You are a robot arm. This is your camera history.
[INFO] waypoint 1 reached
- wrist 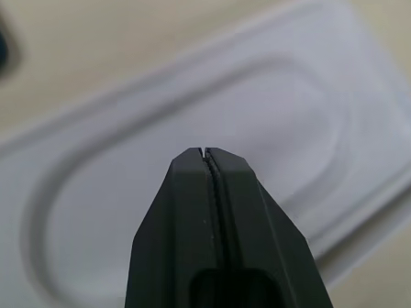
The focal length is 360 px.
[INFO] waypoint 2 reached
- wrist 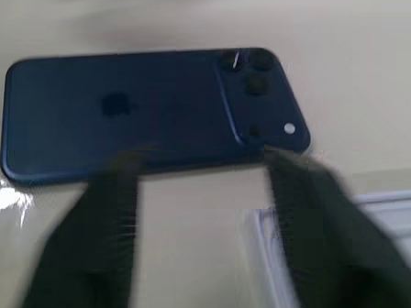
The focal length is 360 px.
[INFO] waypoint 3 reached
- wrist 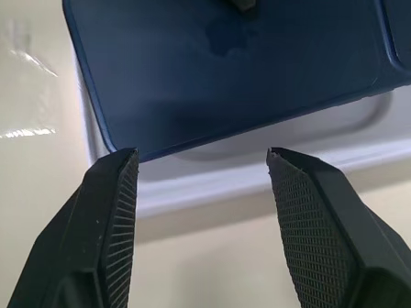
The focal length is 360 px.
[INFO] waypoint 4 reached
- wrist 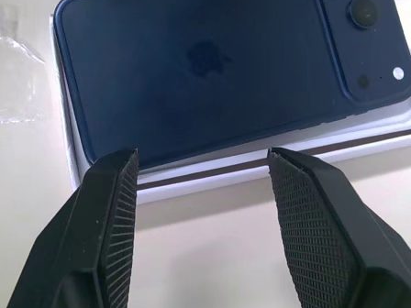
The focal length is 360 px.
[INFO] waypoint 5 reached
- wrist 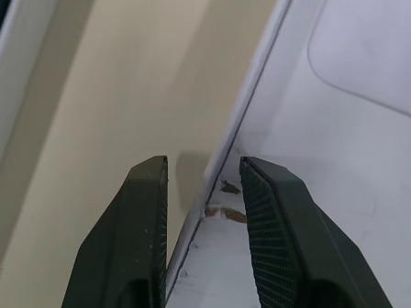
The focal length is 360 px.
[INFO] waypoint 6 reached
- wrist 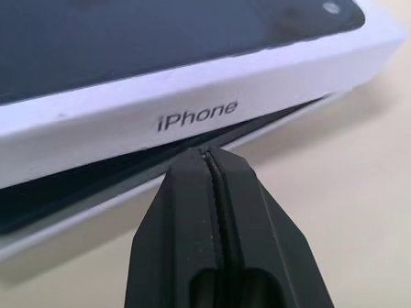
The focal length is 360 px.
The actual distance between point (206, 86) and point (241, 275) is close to 6 cm.
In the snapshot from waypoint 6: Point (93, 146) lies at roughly 10 cm from the camera.
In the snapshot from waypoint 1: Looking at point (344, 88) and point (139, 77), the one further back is point (344, 88).
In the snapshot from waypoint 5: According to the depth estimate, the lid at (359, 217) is 11 cm from the camera.
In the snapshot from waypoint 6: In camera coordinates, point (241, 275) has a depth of 6 cm.
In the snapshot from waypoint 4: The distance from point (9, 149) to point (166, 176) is 7 cm.
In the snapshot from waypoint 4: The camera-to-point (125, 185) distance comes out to 8 cm.
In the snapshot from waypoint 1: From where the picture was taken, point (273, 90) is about 15 cm away.
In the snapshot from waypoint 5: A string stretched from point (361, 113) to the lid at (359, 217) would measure 3 cm.
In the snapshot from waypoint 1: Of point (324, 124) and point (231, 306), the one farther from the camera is point (324, 124).
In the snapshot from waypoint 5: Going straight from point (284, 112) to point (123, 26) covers 6 cm.
